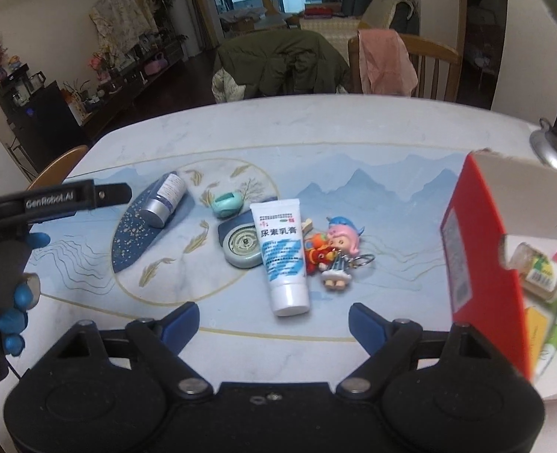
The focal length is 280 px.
Depth order question: does point column 131, row 47 come after point column 188, row 55 going away from the camera? -> no
Depth-wise, which is further back, point column 395, row 214 or point column 166, row 31? -> point column 166, row 31
Estimate the camera's range to point column 150, row 116. -> 8.1ft
